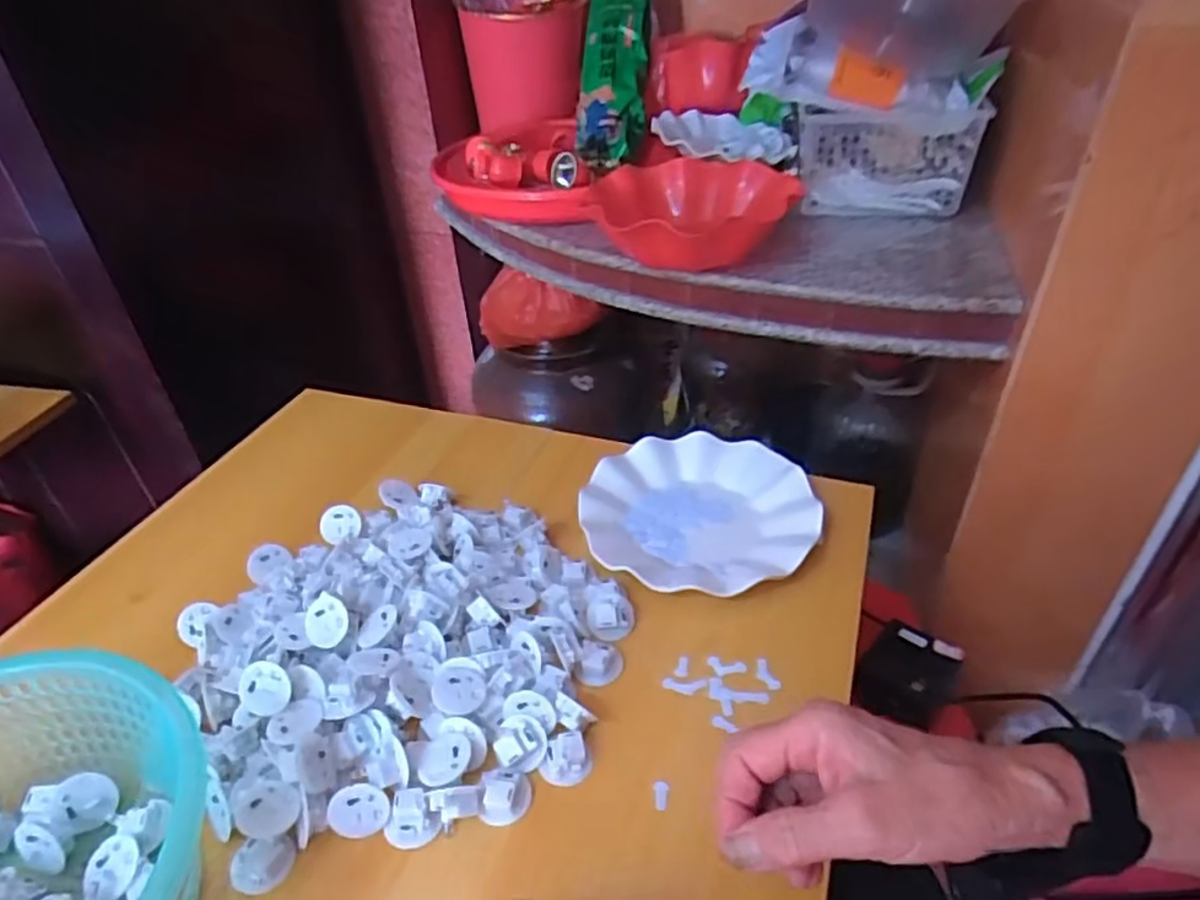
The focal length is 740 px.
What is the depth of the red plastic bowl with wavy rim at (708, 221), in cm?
81.5
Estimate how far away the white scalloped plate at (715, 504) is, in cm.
59.2
